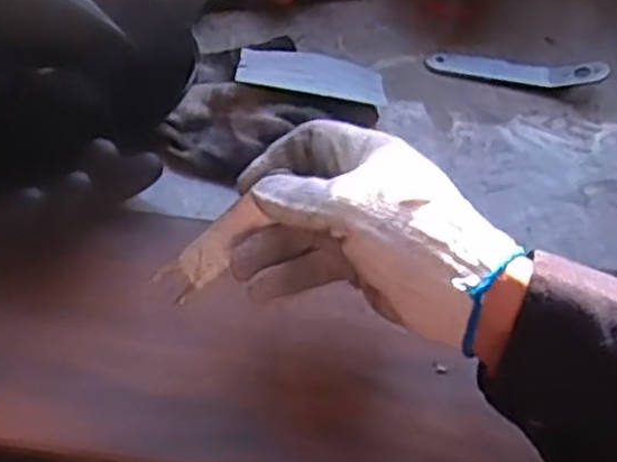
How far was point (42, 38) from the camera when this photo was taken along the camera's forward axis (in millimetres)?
458

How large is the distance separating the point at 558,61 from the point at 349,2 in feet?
0.518

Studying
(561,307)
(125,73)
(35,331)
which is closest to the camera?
(561,307)

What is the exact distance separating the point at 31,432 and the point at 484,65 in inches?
15.42

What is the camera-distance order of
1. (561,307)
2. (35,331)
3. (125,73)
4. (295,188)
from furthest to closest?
1. (125,73)
2. (35,331)
3. (295,188)
4. (561,307)

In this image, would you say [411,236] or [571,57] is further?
[571,57]

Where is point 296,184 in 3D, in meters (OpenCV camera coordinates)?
(-0.006, -0.022, 0.376)

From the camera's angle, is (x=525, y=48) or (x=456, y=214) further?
(x=525, y=48)

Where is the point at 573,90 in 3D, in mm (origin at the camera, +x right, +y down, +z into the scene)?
(185, -99, 568)

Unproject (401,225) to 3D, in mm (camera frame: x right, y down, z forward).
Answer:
(38, -2, 335)

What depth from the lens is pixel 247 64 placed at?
0.527m

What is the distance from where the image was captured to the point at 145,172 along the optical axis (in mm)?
462

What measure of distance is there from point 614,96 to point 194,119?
0.962ft

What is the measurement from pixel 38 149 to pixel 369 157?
22.2 cm

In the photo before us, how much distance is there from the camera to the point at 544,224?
49.4cm

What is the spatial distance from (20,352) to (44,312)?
2.6cm

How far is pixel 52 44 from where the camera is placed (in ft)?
1.513

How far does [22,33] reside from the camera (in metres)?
0.452

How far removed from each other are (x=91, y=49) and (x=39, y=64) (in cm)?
3.2

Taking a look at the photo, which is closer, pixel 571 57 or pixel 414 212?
pixel 414 212

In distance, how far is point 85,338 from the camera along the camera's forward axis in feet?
1.382

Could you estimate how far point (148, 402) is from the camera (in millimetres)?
406

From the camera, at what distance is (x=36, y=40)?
45.7 cm
